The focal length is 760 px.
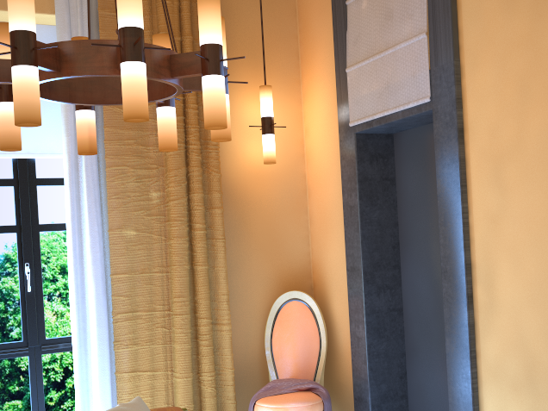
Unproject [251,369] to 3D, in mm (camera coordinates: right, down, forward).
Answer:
(-160, 1150, 5344)

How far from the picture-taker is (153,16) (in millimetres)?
5089

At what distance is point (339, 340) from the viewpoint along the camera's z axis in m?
5.23

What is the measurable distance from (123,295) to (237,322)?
86cm

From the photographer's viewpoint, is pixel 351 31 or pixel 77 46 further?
pixel 351 31

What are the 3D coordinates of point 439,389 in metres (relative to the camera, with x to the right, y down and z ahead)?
(1.01, 1.13, 4.58)

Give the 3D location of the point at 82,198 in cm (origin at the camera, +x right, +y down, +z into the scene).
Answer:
(-119, -4, 489)

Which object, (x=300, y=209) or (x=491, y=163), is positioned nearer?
(x=491, y=163)

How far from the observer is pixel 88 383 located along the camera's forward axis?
4.84 meters

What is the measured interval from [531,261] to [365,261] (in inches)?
59.7

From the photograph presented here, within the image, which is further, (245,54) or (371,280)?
(245,54)

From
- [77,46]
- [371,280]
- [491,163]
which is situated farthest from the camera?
[371,280]

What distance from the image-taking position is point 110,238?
16.1ft

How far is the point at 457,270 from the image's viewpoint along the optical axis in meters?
3.91

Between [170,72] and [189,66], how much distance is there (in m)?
0.09

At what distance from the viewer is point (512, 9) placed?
354 centimetres

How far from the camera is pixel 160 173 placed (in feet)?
16.6

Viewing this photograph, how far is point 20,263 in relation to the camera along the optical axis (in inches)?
199

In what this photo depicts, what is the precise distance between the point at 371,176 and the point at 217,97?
213 centimetres

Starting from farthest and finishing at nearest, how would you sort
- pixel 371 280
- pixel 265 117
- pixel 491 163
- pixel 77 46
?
pixel 265 117 → pixel 371 280 → pixel 491 163 → pixel 77 46

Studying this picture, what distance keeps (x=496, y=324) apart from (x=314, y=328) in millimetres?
1774

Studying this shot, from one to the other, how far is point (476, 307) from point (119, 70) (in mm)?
2118

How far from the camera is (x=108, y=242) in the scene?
4.96 meters
